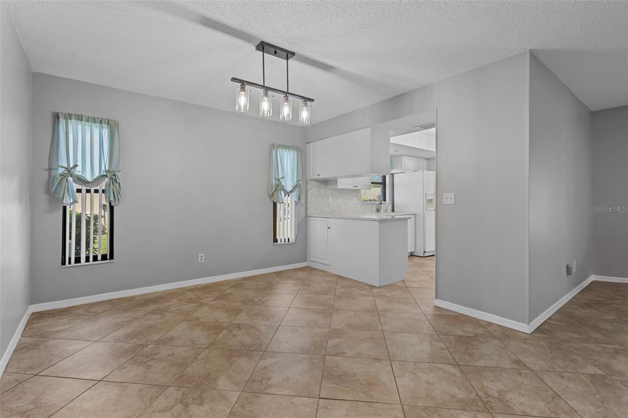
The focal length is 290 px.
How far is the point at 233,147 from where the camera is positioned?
4.35 m

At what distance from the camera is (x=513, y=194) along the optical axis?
102 inches

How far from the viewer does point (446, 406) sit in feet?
5.20

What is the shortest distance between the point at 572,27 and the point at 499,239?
5.70ft

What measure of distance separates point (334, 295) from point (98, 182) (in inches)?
116

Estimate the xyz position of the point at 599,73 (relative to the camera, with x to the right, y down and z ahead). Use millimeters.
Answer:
(2949, -1399, 3023)

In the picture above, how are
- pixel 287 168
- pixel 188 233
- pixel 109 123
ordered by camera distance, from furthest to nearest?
1. pixel 287 168
2. pixel 188 233
3. pixel 109 123

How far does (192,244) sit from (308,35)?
117 inches

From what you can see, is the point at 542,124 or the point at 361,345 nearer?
the point at 361,345

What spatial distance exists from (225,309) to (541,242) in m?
3.14

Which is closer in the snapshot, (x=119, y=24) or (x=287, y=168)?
(x=119, y=24)

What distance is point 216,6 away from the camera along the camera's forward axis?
200 cm

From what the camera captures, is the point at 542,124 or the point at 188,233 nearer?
the point at 542,124

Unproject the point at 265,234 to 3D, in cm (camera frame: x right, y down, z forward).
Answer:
(-77, 41, 467)

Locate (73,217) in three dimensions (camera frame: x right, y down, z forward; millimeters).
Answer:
(-2599, 91, 3174)

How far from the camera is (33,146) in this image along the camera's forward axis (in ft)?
9.71

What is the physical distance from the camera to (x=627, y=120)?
13.4 feet

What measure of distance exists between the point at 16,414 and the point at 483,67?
4.19 meters

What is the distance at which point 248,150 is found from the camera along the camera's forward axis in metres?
4.49

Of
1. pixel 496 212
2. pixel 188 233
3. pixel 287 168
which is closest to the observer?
pixel 496 212

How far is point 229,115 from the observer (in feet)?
14.1

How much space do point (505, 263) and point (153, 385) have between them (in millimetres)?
2894

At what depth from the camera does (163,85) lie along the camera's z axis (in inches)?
132
